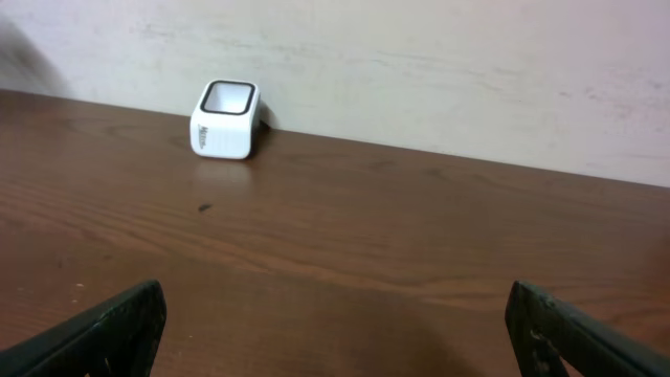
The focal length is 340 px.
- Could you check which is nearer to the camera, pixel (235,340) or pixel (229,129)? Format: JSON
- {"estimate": "pixel (235,340)"}
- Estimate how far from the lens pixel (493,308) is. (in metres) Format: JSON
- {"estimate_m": 0.312}
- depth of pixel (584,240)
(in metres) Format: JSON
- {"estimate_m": 0.420}
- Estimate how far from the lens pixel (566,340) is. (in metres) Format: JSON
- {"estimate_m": 0.070}
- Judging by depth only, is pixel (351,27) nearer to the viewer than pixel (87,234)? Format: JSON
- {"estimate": false}
